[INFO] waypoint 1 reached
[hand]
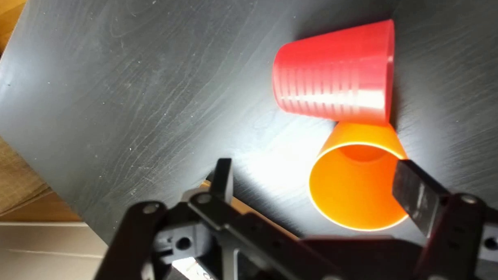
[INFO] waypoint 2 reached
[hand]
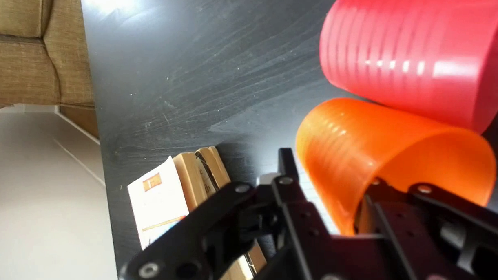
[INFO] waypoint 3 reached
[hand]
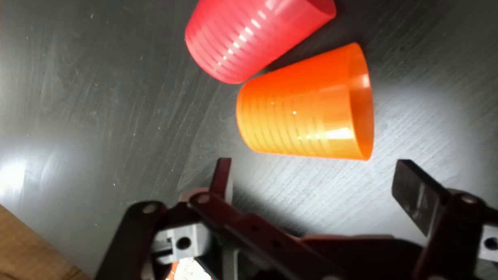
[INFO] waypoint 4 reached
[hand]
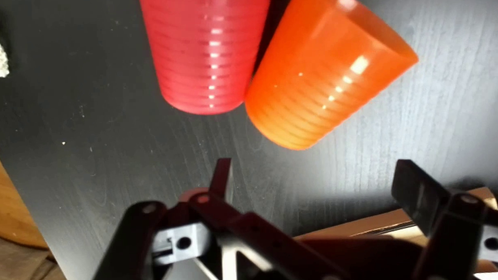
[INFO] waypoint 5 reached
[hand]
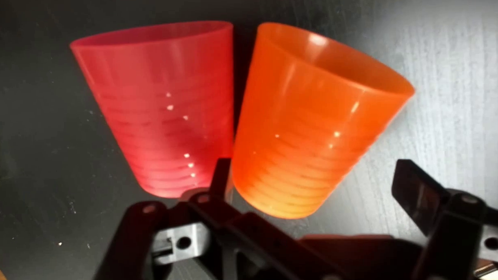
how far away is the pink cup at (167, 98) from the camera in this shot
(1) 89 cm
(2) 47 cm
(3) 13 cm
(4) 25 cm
(3)
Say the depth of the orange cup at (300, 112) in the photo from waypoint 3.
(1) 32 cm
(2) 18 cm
(2)
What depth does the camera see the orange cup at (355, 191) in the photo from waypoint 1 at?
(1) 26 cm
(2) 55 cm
(1)
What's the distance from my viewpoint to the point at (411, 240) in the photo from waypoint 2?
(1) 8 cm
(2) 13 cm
(1)
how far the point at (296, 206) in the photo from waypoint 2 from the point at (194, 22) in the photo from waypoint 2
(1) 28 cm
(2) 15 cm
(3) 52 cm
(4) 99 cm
(1)
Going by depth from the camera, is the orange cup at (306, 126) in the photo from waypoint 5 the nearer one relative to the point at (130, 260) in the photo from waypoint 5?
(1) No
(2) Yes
(1)
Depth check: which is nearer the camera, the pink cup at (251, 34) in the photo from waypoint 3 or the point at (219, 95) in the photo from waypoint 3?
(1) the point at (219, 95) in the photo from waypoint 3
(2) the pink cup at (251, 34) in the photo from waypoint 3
(2)
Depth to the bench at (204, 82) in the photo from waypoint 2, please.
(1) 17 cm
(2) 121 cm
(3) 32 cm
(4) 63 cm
(3)
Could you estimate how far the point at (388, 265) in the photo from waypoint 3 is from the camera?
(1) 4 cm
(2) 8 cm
(2)
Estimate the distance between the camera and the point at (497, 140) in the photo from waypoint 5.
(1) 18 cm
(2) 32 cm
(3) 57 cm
(1)
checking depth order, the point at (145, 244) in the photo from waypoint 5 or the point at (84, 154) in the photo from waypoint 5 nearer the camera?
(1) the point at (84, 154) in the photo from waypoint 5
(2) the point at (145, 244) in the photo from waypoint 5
(2)
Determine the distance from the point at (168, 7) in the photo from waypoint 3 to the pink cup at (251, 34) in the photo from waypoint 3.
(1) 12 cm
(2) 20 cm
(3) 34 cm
(1)
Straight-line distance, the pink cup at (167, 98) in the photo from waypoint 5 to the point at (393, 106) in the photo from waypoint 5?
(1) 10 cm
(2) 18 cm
(1)
